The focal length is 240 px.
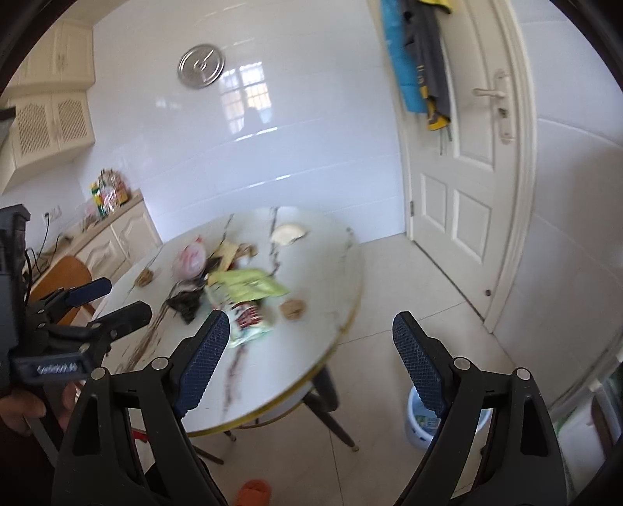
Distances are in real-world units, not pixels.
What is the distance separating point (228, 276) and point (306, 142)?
1220 mm

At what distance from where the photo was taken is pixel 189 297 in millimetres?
300

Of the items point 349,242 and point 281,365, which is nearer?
point 281,365

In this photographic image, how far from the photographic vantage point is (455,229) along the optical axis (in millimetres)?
1043

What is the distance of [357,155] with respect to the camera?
140.0 cm

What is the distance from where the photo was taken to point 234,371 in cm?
21.8

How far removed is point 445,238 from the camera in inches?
45.88

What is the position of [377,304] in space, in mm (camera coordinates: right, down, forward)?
(353, 280, 1201)

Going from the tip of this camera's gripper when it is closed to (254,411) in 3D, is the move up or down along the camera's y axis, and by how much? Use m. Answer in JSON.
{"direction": "down", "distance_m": 0.107}

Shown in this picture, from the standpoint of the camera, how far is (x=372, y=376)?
2.819ft

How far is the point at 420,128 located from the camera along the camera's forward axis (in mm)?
1069

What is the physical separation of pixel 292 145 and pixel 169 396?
4.714 feet

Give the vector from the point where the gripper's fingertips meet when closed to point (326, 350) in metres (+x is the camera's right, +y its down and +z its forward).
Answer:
(0.016, 0.062, 0.092)

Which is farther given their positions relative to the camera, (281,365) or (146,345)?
(146,345)

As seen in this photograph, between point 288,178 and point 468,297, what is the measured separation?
1231 mm

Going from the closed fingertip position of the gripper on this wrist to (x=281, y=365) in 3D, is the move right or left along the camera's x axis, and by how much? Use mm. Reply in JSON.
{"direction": "left", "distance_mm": 28}

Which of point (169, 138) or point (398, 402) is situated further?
point (169, 138)

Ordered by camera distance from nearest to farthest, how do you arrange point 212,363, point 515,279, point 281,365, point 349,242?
point 212,363 → point 281,365 → point 349,242 → point 515,279

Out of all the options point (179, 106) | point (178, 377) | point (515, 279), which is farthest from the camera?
point (179, 106)

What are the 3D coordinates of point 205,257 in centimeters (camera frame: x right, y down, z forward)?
(-15.9, 1.0, 34.5)

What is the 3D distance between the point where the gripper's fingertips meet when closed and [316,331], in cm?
12.6

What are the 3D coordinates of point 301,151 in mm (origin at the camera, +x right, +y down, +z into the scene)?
(-44, -594, 1353)

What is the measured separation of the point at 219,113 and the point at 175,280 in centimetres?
118.6

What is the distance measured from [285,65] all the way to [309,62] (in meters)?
0.141

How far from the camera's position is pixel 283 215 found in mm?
553

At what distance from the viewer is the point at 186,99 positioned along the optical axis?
42.68 inches

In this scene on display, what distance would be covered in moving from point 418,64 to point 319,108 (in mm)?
686
